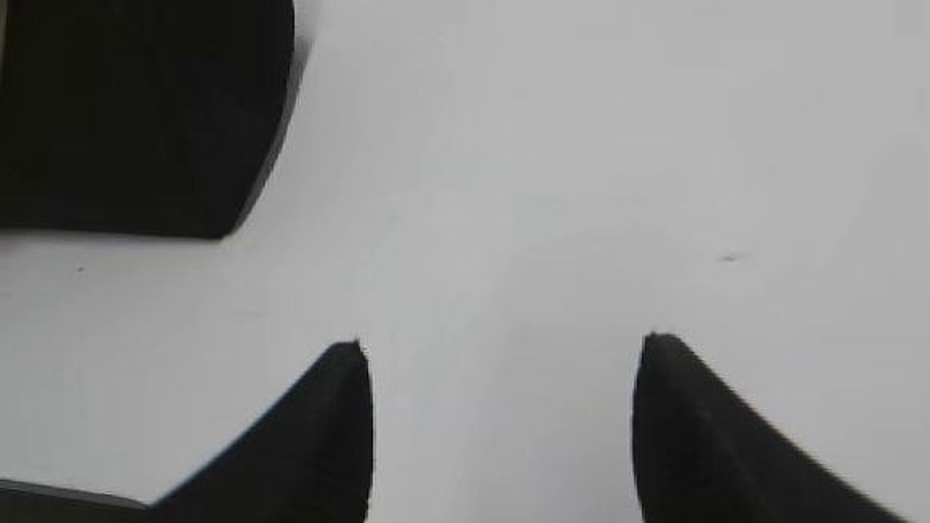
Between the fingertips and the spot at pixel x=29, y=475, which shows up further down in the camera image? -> In the camera image, the spot at pixel x=29, y=475 appears further down.
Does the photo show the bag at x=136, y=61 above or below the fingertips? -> The bag at x=136, y=61 appears above the fingertips in the photo.
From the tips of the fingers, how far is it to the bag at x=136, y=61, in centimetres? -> 26.3 cm in a straight line.
